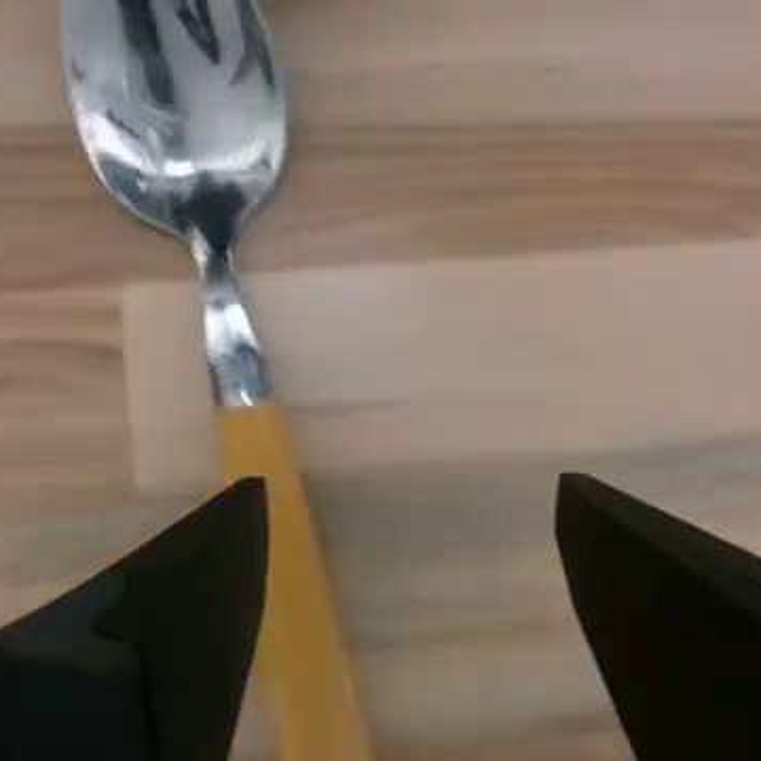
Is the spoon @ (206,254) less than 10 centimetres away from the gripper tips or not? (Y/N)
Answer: Y
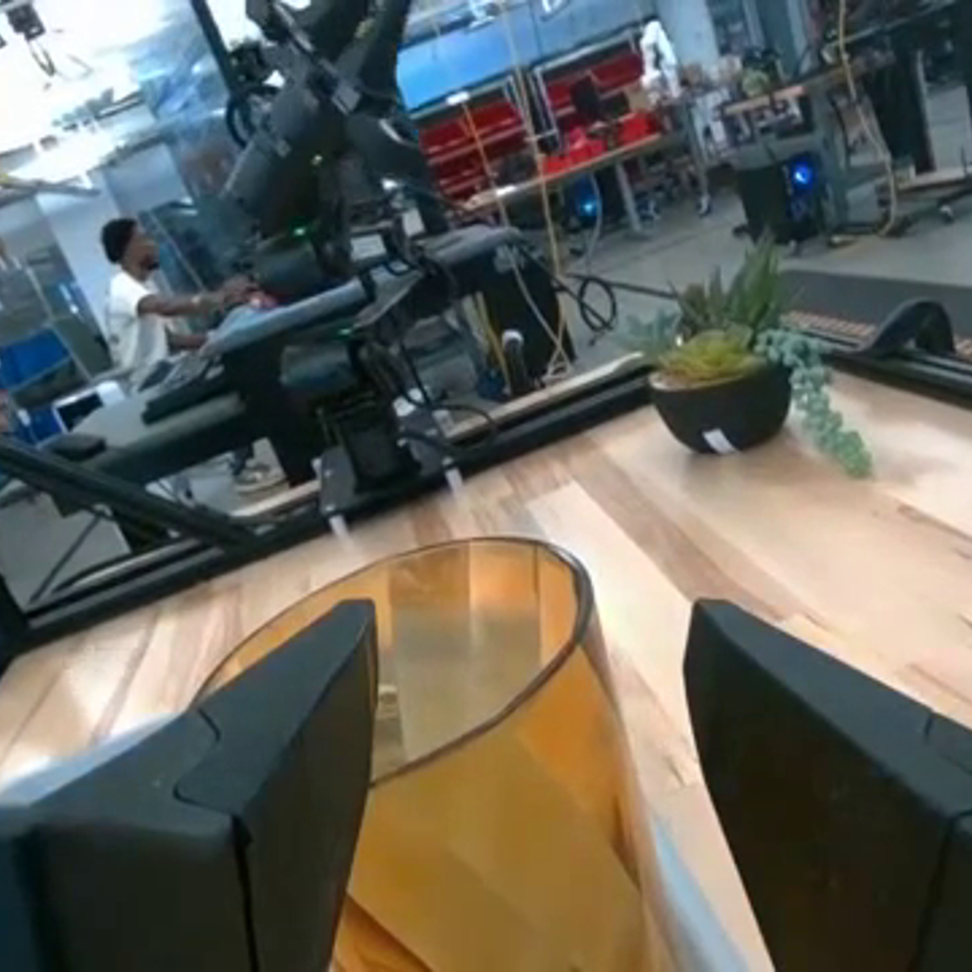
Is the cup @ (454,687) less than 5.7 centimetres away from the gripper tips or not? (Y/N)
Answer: N
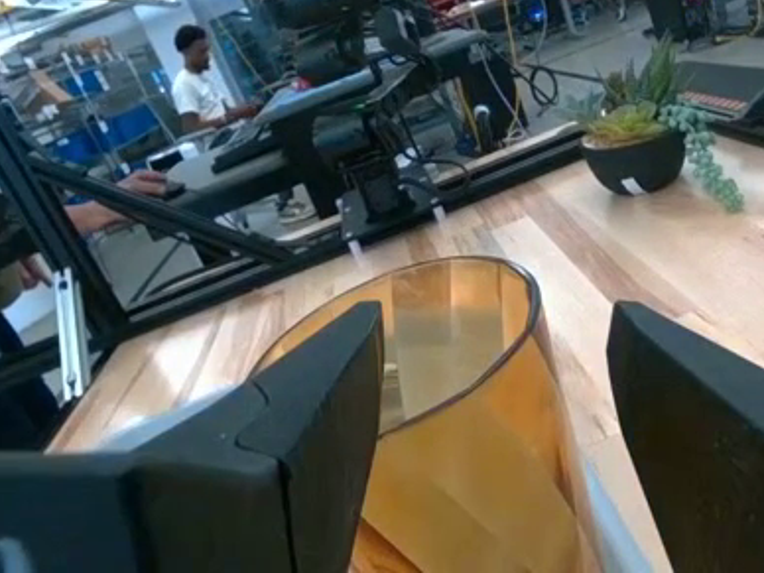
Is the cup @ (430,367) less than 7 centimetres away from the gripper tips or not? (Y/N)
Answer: N
